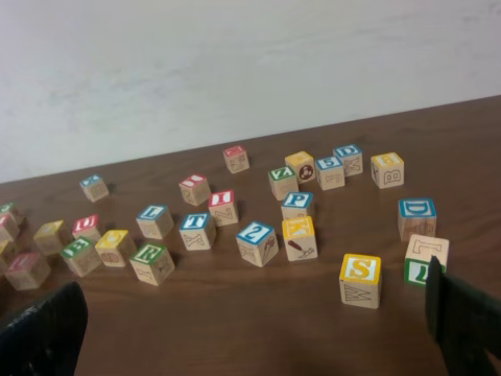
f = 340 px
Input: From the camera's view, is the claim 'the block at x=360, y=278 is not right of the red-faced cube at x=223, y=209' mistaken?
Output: yes
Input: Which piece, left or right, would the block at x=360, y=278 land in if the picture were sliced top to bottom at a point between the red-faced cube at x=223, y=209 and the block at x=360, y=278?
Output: right
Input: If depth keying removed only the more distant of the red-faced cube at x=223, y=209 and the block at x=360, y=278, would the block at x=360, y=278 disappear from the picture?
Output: no
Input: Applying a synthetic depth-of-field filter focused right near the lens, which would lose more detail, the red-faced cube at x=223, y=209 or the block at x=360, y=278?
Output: the red-faced cube
